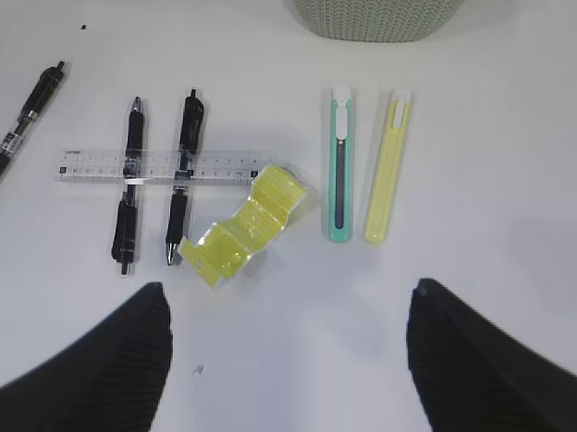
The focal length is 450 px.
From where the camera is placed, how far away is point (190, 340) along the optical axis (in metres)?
0.328

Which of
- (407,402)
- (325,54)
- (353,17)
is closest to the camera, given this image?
(407,402)

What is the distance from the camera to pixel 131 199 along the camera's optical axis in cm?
35.1

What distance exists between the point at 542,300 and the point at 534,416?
0.296 meters

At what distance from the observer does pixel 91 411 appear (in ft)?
0.251

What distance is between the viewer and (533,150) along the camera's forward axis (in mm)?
350

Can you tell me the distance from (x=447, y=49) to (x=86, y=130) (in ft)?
1.012

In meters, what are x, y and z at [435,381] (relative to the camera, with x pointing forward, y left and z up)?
(0.103, -0.032, -0.037)

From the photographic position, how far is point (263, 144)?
0.365 meters

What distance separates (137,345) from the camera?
0.097m

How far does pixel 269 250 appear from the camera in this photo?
342 mm

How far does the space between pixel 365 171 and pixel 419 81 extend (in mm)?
91

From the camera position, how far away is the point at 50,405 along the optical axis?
68mm

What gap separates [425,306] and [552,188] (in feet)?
0.958

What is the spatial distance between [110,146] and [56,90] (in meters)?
0.075

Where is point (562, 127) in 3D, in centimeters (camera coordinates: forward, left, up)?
(35.3, -21.3, 6.9)

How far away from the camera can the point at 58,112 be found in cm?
38.3

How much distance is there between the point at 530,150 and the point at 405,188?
0.101 meters

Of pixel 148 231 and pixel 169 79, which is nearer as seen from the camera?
pixel 148 231

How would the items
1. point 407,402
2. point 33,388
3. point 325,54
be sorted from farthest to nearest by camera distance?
point 325,54, point 407,402, point 33,388

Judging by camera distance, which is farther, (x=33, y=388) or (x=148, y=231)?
(x=148, y=231)

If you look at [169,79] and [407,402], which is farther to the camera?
[169,79]

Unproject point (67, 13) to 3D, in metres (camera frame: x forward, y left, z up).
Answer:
(0.410, 0.200, 0.185)
